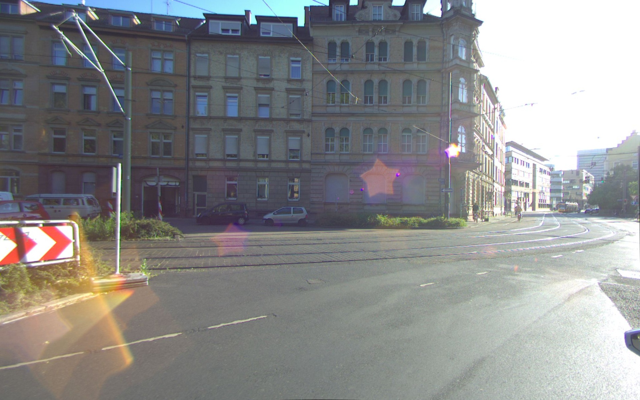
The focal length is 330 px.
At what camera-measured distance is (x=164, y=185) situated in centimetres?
3609

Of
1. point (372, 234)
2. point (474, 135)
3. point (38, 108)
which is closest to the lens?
point (372, 234)

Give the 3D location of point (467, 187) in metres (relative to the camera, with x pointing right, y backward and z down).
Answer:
(14.40, -32.56, -1.43)

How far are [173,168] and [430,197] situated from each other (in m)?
22.8

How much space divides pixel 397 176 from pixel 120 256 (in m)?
24.8

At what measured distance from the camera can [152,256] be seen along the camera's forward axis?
779 centimetres

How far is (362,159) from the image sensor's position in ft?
96.3

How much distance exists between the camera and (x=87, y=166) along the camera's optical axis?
91.6 ft

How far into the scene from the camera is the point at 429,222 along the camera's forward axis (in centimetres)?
2305

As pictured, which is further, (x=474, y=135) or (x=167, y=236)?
(x=474, y=135)

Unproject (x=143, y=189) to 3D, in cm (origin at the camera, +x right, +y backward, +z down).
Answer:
(-1619, -2965, -111)

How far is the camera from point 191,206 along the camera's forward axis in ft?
96.7

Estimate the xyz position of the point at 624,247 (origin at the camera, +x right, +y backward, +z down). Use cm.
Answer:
(1084, -1179, 156)

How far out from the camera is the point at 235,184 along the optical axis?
29.6 meters

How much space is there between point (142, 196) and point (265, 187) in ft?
36.0

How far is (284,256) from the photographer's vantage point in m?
8.53

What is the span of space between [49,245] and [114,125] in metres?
27.6

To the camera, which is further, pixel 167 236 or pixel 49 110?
pixel 49 110

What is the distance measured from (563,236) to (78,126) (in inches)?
1371

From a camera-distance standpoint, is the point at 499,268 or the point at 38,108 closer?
the point at 499,268

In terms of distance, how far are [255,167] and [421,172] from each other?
14.9 meters

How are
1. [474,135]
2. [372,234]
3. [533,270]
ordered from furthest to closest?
1. [474,135]
2. [372,234]
3. [533,270]

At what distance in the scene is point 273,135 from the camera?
97.1ft
